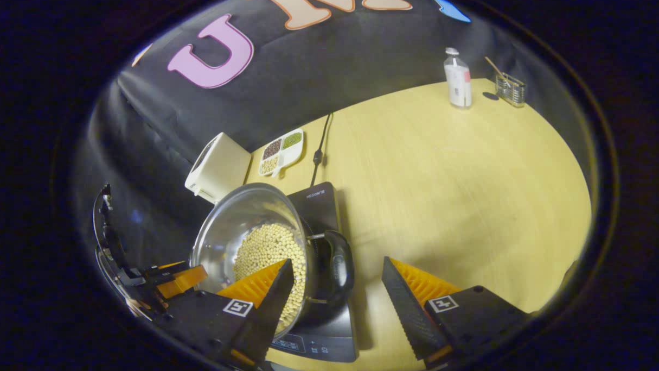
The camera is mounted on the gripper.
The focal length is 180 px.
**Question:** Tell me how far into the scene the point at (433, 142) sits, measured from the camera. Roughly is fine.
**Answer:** 29cm.

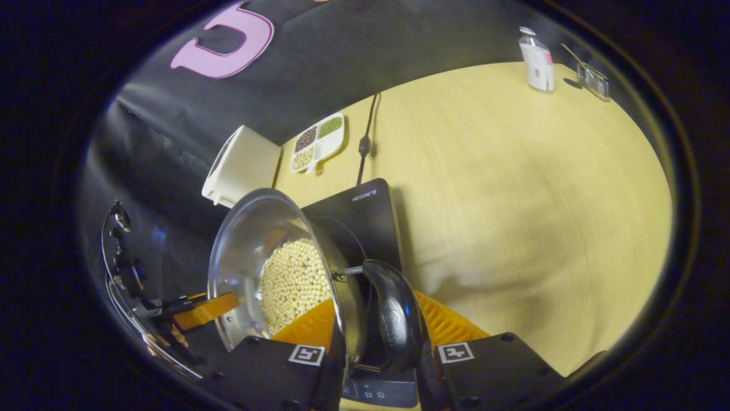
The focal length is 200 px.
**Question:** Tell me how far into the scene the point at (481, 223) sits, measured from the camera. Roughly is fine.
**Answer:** 20cm.

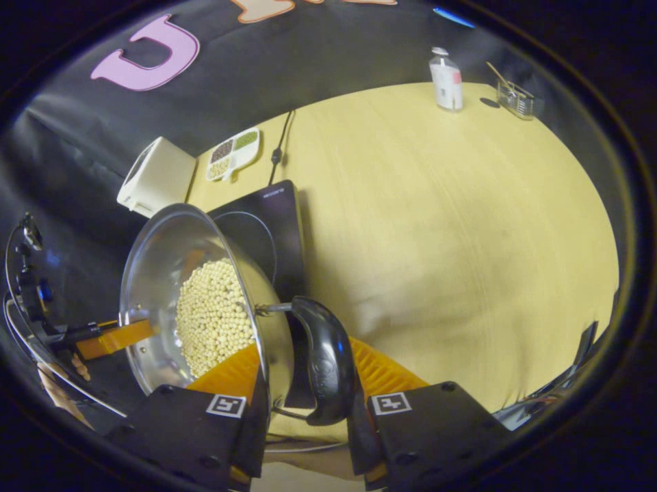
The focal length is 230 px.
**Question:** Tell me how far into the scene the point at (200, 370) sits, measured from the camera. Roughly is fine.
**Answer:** 19cm.

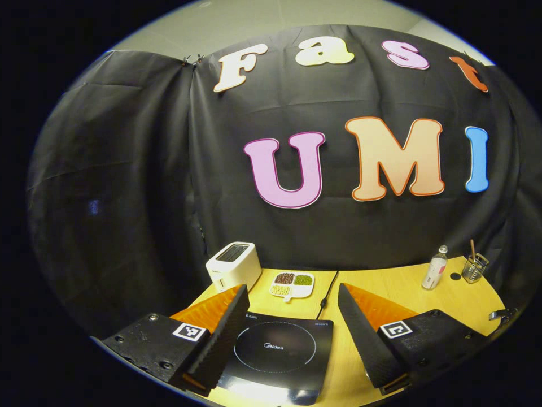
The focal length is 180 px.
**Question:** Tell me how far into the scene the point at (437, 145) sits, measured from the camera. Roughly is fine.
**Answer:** 36cm.

